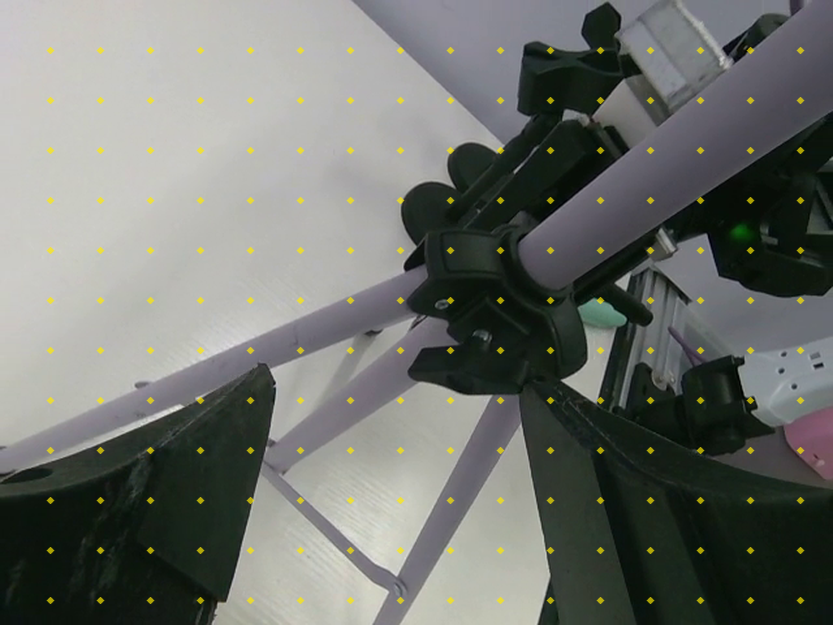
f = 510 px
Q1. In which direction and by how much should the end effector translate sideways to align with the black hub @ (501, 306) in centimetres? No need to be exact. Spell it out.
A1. right three centimetres

